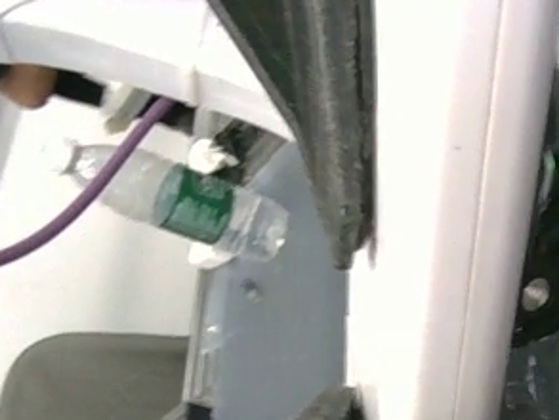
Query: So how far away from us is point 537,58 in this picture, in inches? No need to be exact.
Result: The depth is 3 inches.
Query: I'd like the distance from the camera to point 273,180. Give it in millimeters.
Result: Close to 937 millimeters.
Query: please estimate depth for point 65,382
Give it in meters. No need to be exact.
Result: The depth is 1.62 meters.
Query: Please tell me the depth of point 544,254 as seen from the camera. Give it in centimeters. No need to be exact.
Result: Maybe 48 centimeters.
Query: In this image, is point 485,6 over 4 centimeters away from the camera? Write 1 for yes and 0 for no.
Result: 1
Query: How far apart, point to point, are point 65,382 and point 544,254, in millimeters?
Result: 1295 millimeters or so.
